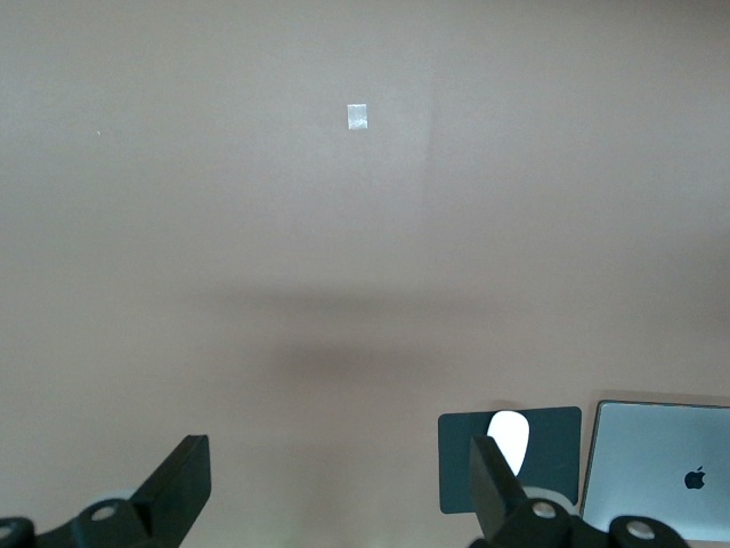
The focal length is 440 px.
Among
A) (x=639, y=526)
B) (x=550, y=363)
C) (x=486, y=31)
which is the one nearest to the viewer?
(x=639, y=526)

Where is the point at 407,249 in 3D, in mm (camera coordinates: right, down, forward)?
(52, -39, 584)

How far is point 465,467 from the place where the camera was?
0.641 m

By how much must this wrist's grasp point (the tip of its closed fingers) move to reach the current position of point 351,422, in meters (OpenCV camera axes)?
(-0.013, 0.143, 0.464)

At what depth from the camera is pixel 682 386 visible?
2.037 feet

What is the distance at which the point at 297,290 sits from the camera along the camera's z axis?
0.594m

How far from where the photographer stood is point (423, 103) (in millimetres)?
548

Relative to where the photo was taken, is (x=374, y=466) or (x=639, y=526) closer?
(x=639, y=526)

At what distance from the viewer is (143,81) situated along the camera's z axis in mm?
543

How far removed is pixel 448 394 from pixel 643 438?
292 mm

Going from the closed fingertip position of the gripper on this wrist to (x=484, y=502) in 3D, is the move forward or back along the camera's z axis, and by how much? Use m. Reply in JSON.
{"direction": "back", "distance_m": 0.033}

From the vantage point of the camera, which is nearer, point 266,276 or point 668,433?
point 266,276

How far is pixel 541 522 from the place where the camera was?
99 millimetres

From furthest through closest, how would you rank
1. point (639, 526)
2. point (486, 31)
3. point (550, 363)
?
point (550, 363) → point (486, 31) → point (639, 526)

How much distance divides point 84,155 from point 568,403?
0.732 meters

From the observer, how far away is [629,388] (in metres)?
0.622

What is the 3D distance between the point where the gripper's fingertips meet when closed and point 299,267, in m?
0.439

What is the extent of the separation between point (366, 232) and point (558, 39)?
0.332 metres

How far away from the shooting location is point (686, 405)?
62.3 cm

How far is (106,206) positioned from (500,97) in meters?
0.523

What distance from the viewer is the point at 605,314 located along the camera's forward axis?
0.601 meters

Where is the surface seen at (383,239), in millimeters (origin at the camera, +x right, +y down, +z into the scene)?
(20, -52, 581)

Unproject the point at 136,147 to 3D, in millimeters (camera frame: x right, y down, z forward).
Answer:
(-296, -167, 560)

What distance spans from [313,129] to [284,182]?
75mm

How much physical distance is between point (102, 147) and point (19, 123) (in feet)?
0.339

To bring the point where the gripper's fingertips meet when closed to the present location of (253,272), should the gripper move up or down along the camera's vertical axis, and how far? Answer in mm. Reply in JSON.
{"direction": "up", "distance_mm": 71}

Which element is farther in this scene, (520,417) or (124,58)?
(520,417)
